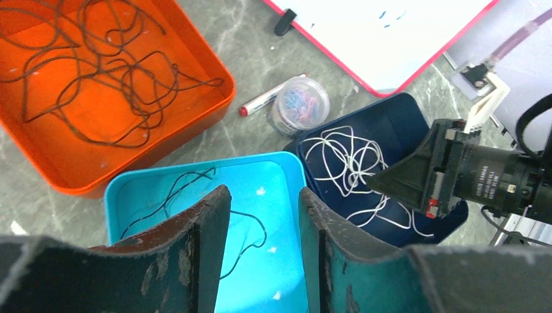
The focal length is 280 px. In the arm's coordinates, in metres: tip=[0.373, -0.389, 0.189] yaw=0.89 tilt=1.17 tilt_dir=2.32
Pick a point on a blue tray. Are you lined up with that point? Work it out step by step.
Blue tray: pixel (263, 287)
Going straight down, the gripper lands at: (219, 212)
Error right in the image ≈ 0.054 m
Error up in the image ≈ -0.079 m
Image right, in the arm's axes = (cos(yaw), sin(yaw)) = (cos(0.89), sin(0.89)) = (0.629, 0.777)
Image up, in the arm's axes = (-sin(yaw), cos(yaw)) = (-0.777, 0.629)
Move = error right · image right + error up · image up = 0.054 · (0.629, 0.777) + (-0.079) · (-0.777, 0.629) = (0.095, -0.008) m
Target = tip + move = (0.373, -0.389) + (0.095, -0.008) = (0.468, -0.397) m
Distance to move = √(0.095² + (-0.008)²) = 0.095 m
Lined up (within 0.02 m)? 0.095 ≥ 0.02, so no
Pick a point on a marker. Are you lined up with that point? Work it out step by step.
Marker: pixel (252, 107)
Going straight down, the gripper lands at: (219, 212)
Error right in the image ≈ 0.029 m
Error up in the image ≈ 0.123 m
Image right, in the arm's axes = (cos(yaw), sin(yaw)) = (cos(0.89), sin(0.89)) = (0.629, 0.777)
Image up, in the arm's axes = (-sin(yaw), cos(yaw)) = (-0.777, 0.629)
Move = error right · image right + error up · image up = 0.029 · (0.629, 0.777) + 0.123 · (-0.777, 0.629) = (-0.077, 0.100) m
Target = tip + move = (0.373, -0.389) + (-0.077, 0.100) = (0.296, -0.289) m
Distance to move = √((-0.077)² + 0.100²) = 0.126 m
Lined up (within 0.02 m)? 0.126 ≥ 0.02, so no
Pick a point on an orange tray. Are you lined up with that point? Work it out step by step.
Orange tray: pixel (77, 164)
Going straight down, the gripper lands at: (219, 212)
Error right in the image ≈ -0.142 m
Error up in the image ≈ 0.040 m
Image right, in the arm's axes = (cos(yaw), sin(yaw)) = (cos(0.89), sin(0.89)) = (0.629, 0.777)
Image up, in the arm's axes = (-sin(yaw), cos(yaw)) = (-0.777, 0.629)
Move = error right · image right + error up · image up = -0.142 · (0.629, 0.777) + 0.040 · (-0.777, 0.629) = (-0.120, -0.085) m
Target = tip + move = (0.373, -0.389) + (-0.120, -0.085) = (0.253, -0.474) m
Distance to move = √((-0.120)² + (-0.085)²) = 0.147 m
Lined up (within 0.02 m)? 0.147 ≥ 0.02, so no
